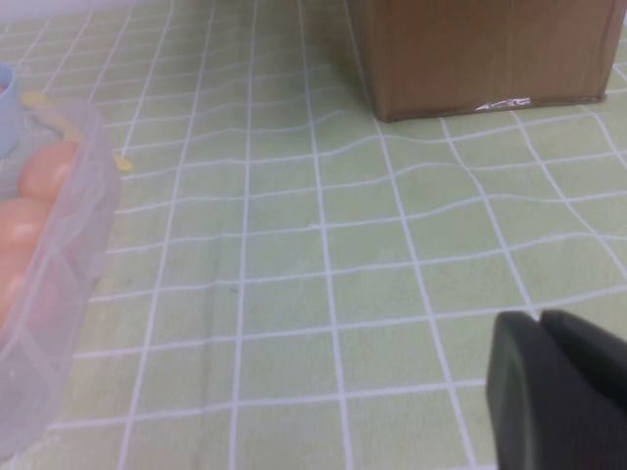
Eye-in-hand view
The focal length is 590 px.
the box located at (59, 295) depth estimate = 11.0 in.
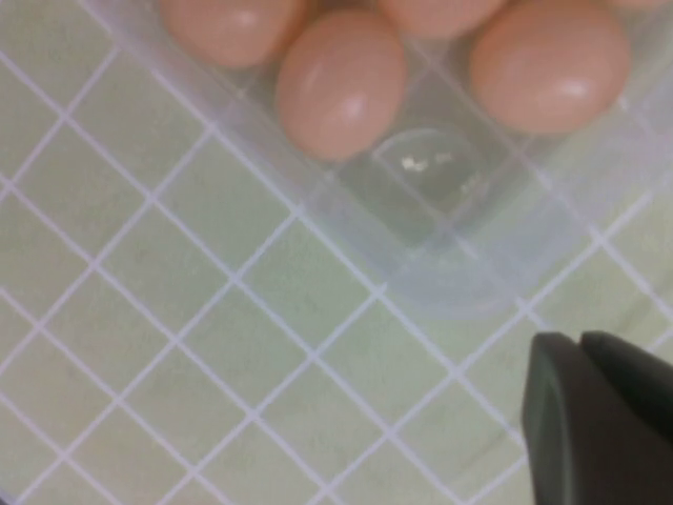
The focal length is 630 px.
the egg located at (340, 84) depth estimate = 8.8 in.
